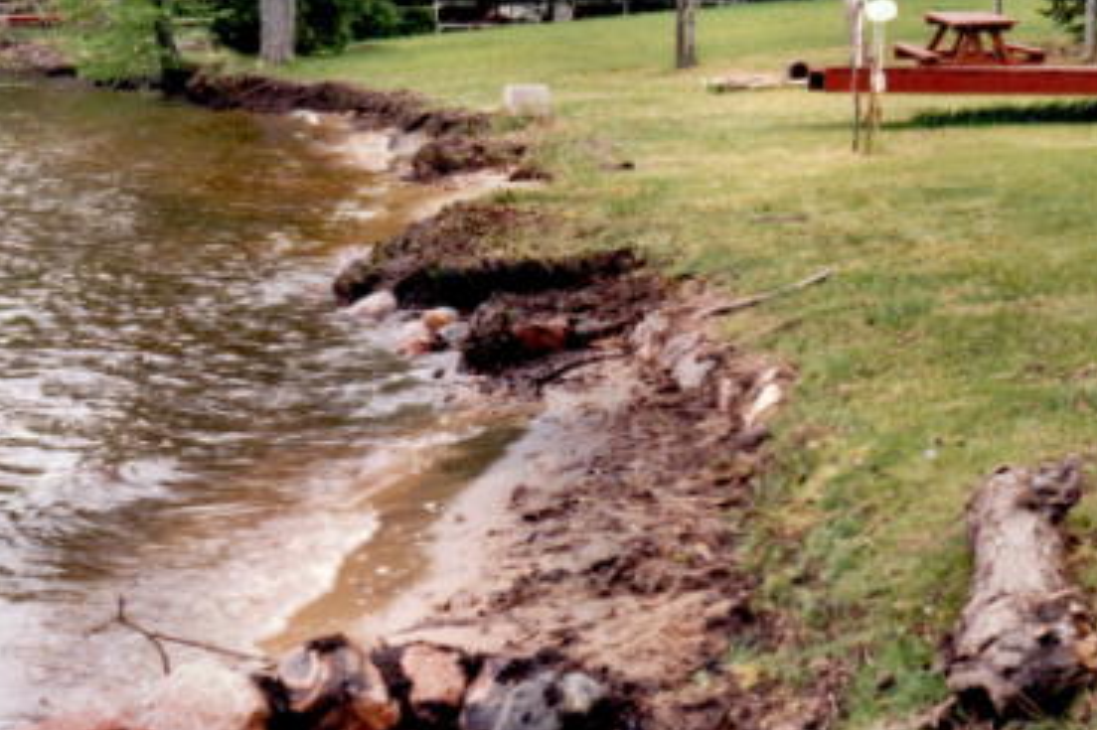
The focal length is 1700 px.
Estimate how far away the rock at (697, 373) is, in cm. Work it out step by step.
Edges: (670, 372), (716, 372)
Actual size ≈ 27.5 cm
Size in pixels = 716 - 670 = 46 px
Depth = focal length × actual size / size in pixels = 1700 × 27.5 / 46 = 1016.3 cm
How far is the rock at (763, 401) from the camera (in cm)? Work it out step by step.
Edges: (781, 379), (744, 429)
Actual size ≈ 32.5 cm
Size in pixels = √((781 - 744)² + (429 - 379)²) = 62 px
Depth = focal length × actual size / size in pixels = 1700 × 32.5 / 62 = 891.1 cm
